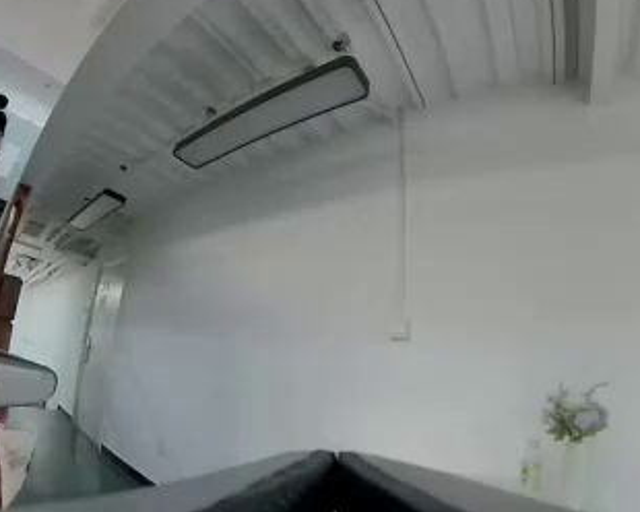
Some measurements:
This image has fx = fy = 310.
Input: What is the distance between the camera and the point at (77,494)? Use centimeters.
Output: Roughly 155.6 cm
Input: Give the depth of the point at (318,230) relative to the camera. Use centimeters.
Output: Roughly 180.9 cm
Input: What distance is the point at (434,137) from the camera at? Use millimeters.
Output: Roughly 1616 mm
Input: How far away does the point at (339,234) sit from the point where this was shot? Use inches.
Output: Roughly 67.6 in
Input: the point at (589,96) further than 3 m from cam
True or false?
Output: False
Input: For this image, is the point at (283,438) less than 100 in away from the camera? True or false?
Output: True
